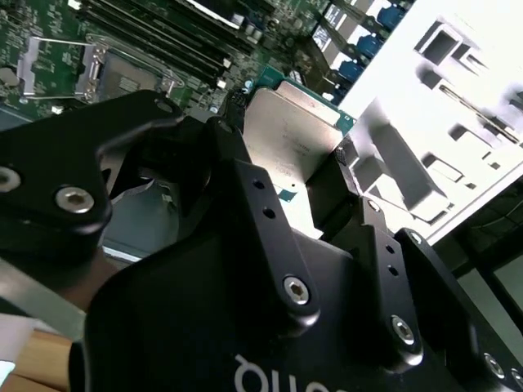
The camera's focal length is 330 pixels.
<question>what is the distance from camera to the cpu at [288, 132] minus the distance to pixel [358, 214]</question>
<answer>0.8 inches</answer>
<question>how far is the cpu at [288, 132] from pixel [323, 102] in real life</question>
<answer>0.8 inches</answer>
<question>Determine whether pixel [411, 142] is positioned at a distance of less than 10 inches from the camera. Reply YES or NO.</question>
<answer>NO</answer>
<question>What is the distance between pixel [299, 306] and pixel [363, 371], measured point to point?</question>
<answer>0.9 inches</answer>
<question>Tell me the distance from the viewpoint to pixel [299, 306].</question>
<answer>2.5 inches</answer>
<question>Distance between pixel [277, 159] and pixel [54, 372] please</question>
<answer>51.6 inches</answer>
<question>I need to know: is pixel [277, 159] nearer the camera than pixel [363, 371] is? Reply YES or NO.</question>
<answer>NO</answer>
